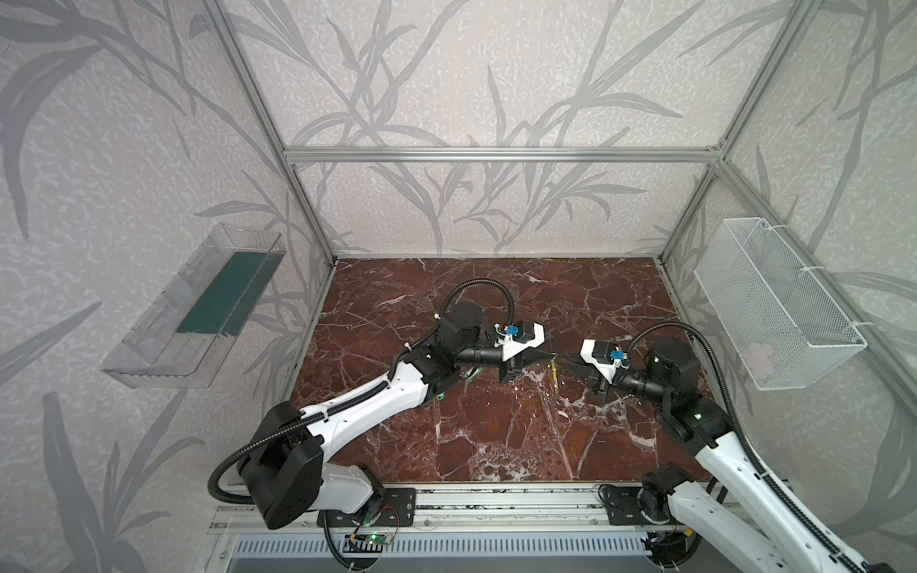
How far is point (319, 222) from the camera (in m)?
1.14
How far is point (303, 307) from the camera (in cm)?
112.2
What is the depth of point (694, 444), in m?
0.53
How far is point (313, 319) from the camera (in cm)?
112.9
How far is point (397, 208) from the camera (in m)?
1.13
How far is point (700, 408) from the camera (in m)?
0.55
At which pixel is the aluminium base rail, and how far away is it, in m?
(558, 507), 0.769 m
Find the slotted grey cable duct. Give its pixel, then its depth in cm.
(241, 547), 71.2 cm
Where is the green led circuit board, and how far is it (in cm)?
(373, 542), 71.3 cm
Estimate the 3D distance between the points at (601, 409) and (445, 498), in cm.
43.0
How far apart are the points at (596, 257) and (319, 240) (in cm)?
96.0
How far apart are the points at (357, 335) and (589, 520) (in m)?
0.75
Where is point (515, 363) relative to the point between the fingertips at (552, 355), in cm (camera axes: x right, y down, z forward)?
-7.6, 0.2, -5.5
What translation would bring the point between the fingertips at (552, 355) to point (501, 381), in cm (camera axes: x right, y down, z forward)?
-10.0, 4.3, -2.3
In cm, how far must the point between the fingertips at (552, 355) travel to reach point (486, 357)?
13.5
